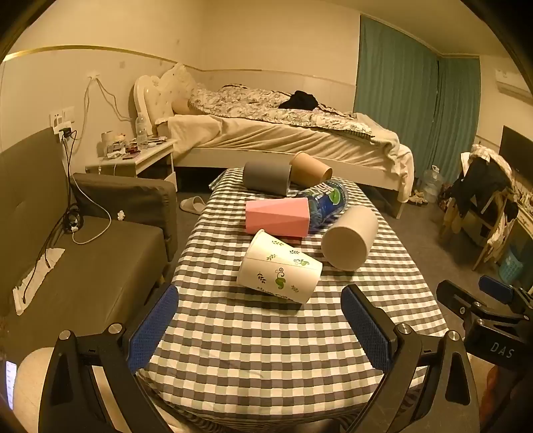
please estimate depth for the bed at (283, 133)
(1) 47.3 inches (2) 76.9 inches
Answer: 1
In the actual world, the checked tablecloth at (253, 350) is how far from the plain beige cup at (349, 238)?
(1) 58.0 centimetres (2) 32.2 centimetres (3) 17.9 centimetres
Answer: 3
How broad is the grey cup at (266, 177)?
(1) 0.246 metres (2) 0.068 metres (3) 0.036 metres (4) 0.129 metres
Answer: 2
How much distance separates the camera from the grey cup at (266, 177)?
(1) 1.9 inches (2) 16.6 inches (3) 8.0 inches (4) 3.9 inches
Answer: 2
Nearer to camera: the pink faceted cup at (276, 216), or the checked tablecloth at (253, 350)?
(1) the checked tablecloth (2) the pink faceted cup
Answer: 1
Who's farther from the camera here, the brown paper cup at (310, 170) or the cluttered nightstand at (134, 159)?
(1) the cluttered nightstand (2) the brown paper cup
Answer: 1
